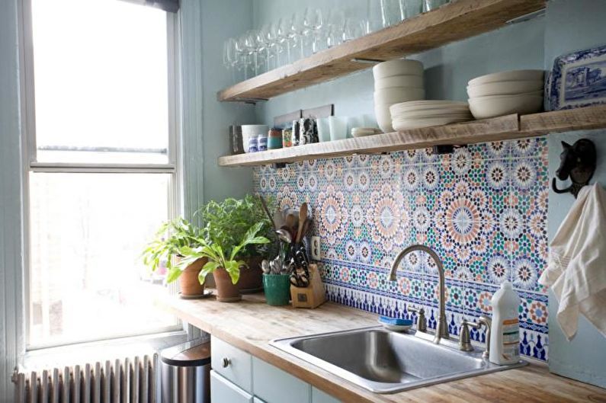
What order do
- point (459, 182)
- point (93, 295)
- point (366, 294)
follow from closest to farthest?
1. point (459, 182)
2. point (366, 294)
3. point (93, 295)

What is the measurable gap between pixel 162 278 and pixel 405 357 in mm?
1661

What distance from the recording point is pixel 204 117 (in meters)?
3.52

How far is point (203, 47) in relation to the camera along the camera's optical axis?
11.6ft

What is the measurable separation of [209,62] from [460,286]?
6.61 feet

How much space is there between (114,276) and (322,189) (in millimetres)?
1232

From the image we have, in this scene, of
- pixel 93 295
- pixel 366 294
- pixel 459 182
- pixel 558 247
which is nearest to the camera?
pixel 558 247

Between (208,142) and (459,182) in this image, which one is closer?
(459,182)

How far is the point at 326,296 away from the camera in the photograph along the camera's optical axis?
3047 millimetres

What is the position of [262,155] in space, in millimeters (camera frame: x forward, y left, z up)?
(3039, 200, 230)

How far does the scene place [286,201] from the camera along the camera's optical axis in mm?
3348

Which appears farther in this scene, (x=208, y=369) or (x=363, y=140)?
(x=208, y=369)

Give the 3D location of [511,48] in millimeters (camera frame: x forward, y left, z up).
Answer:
(2023, -685, 504)

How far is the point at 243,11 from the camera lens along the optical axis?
3.67 meters

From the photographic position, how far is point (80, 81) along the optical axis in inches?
127

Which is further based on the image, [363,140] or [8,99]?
[8,99]

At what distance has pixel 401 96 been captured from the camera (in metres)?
2.23

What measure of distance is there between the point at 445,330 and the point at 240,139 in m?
1.78

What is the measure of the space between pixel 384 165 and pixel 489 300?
0.75 metres

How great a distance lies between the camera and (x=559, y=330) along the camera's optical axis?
1.80 metres

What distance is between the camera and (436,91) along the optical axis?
2330mm

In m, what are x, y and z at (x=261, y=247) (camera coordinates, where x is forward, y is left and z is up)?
(3.27, 0.22, -0.24)

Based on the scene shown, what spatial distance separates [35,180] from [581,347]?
8.52 feet
